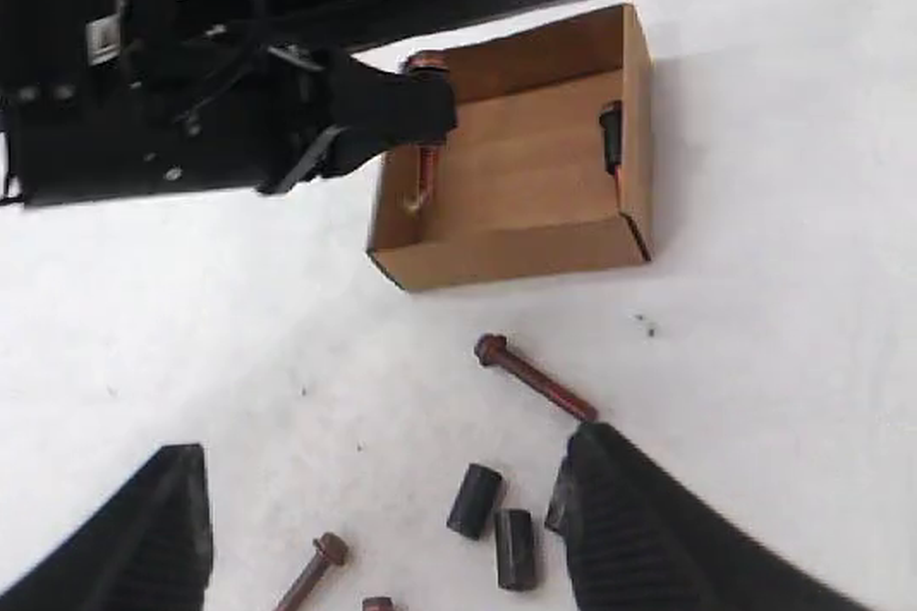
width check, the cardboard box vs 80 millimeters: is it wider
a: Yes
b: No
a: Yes
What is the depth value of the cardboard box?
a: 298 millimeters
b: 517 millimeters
b: 517 millimeters
